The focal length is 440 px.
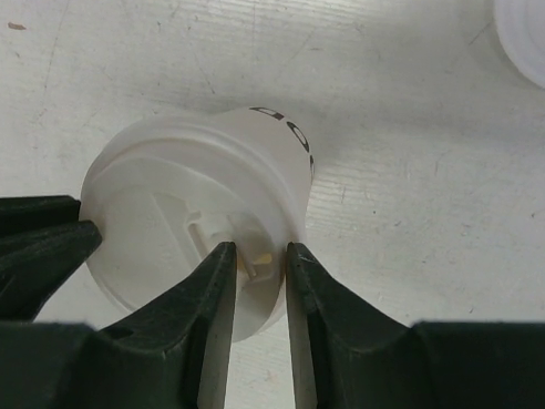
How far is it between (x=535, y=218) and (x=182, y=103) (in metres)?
0.209

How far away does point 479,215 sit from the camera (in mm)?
243

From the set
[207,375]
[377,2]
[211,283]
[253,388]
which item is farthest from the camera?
[253,388]

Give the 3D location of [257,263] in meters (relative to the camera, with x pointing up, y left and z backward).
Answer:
(-0.020, 0.005, -0.149)

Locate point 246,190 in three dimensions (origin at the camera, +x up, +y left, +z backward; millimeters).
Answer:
(5, 8, -141)

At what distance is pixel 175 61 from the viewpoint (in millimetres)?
249

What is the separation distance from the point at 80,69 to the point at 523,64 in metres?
0.243

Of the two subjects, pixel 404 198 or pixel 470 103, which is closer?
pixel 470 103

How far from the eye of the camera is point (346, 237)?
26.7 centimetres

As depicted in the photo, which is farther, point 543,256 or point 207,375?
point 543,256

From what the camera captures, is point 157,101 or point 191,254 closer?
point 191,254

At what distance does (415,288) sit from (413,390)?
0.249 meters

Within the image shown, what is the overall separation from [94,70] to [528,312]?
0.977 feet

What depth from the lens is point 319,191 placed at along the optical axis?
0.259m

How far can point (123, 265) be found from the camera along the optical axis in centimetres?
16.0

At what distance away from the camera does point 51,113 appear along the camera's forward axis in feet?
0.920

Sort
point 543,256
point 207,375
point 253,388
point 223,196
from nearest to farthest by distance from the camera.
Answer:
1. point 207,375
2. point 223,196
3. point 543,256
4. point 253,388

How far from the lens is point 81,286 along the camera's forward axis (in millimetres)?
333

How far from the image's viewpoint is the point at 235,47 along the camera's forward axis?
238 millimetres

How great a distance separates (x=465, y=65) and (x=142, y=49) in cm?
17.7

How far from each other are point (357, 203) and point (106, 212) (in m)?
0.150

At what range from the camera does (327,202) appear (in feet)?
0.856

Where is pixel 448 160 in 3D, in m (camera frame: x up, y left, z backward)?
(0.024, -0.095, -0.235)
